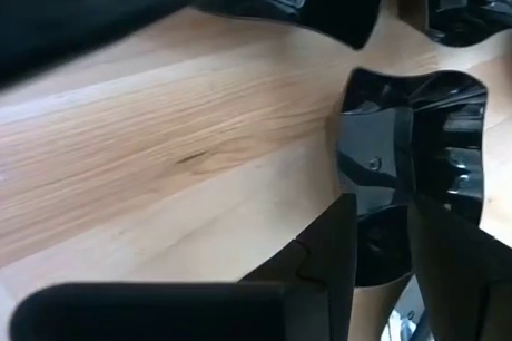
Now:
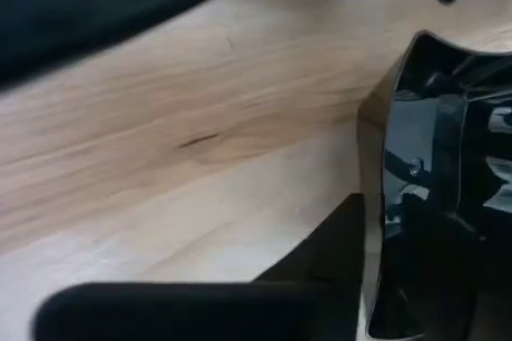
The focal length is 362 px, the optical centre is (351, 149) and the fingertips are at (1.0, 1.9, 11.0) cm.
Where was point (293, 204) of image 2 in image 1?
[267, 200]
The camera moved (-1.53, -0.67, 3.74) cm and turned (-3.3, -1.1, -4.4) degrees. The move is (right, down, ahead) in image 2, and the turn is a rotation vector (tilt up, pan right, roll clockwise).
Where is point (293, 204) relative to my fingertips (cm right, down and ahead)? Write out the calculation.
Same point in image 1: (267, 200)
Lens distortion: small
Without the rotation = (267, 200) rotated by (3.3, 1.1, 4.4) degrees = (272, 172)
Disparity in y = 172 − 204 = -32 px
Pixels from centre = 172 − 149 = 23 px
Depth = (focal length × move down − pixels from centre × move ahead) ÷ disparity = (362 × (-0.67) − 23 × 3.74) ÷ (-32) = (-242.54 − 86.02) ÷ (-32) = -328.56 ÷ (-32) = 10.3 cm
Right of the camera = (x − centre x) × depth ÷ focal length = (293 − 351) × 10.3 ÷ 362 = -1.7 cm
Down from the camera = (y − centre y) × depth ÷ focal length = (204 − 149) × 10.3 ÷ 362 = 1.6 cm
Offset = (right, down, depth) − fingertips = (-1.7, 1.6, 10.3) − (1.0, 1.9, 11.0) = (-2.7, -0.3, -0.7) cm
If I closed now, would that point be between the fingertips? maybe
